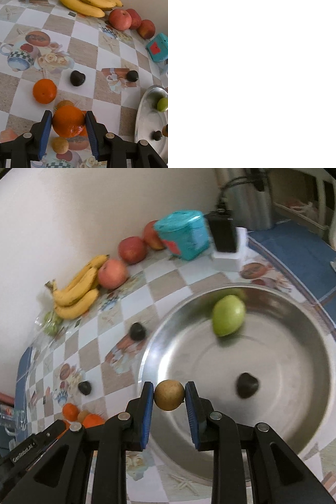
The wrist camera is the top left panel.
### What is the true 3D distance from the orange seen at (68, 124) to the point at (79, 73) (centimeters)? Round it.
11 centimeters

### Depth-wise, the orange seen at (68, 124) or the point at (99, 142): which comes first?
The point at (99, 142)

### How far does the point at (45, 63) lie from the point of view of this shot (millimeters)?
198 millimeters

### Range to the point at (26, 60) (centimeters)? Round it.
18 centimeters

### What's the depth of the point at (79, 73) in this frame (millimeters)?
195 millimeters

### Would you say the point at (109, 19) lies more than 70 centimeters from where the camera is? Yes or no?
No

